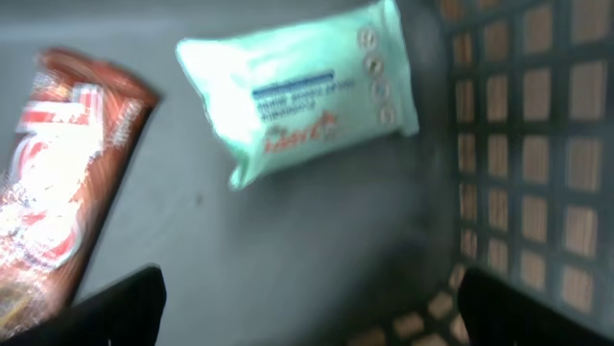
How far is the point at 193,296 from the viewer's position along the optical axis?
194mm

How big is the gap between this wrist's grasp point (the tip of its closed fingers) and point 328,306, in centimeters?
14.3

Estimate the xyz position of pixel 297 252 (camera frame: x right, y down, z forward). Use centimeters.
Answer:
(-0.8, 5.3, 21.1)

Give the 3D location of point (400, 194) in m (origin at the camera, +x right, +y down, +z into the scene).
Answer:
(0.066, 0.015, 0.227)

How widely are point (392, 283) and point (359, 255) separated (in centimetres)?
3.9

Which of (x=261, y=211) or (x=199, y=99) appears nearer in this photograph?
(x=199, y=99)

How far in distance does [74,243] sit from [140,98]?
0.264 ft

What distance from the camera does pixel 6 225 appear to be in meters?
0.144

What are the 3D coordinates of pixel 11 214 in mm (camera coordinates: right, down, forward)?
(-140, 19, 144)

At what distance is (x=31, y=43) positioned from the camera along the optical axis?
0.149 m

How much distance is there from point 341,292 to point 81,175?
17.5 centimetres

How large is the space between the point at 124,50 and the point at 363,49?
0.430 feet

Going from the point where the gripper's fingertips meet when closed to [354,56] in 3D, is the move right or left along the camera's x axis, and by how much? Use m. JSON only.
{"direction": "right", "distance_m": 0.027}

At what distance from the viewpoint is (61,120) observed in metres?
0.144

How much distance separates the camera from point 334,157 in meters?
0.208

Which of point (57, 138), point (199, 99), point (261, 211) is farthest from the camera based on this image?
point (261, 211)

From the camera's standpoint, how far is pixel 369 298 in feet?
0.764

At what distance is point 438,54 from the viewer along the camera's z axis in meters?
0.211

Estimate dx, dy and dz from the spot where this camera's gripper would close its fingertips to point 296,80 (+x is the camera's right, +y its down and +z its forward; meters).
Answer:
(-0.006, -0.084, 0.075)

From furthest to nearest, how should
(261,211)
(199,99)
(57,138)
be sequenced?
(261,211) → (199,99) → (57,138)

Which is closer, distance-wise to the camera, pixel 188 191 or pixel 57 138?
pixel 57 138

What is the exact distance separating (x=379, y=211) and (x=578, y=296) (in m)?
0.118

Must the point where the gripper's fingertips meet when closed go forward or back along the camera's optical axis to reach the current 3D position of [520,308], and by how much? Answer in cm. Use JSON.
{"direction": "back", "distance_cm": 2.7}

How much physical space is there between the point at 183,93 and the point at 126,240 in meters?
0.090

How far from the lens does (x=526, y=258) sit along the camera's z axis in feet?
0.621

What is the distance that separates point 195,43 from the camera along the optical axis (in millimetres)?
161

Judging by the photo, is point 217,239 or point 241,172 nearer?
point 241,172
